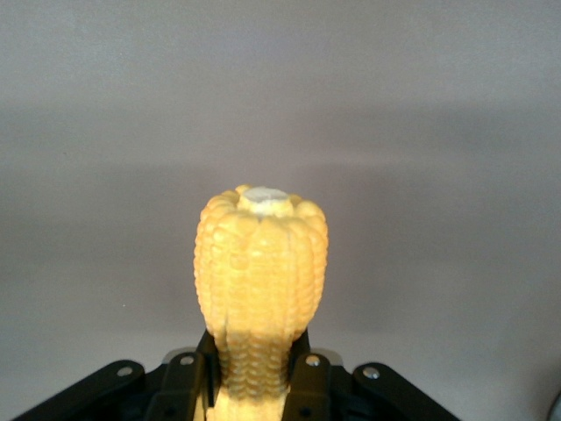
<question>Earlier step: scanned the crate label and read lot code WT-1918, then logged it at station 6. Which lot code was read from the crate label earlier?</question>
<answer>The lot code read from the crate label was WT-1918.</answer>
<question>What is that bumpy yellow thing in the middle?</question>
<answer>A corn cob</answer>
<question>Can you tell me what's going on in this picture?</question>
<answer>A black gripper is holding a yellow corn cob upright in front of a plain grey background.</answer>
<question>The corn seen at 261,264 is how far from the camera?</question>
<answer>From where the picture was taken, the corn seen at 261,264 is about 11.2 centimeters away.</answer>
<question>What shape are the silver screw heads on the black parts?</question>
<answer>Round</answer>
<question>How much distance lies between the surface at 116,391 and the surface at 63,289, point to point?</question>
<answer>Between the surface at 116,391 and the surface at 63,289, the distance is 26.3 centimeters.</answer>
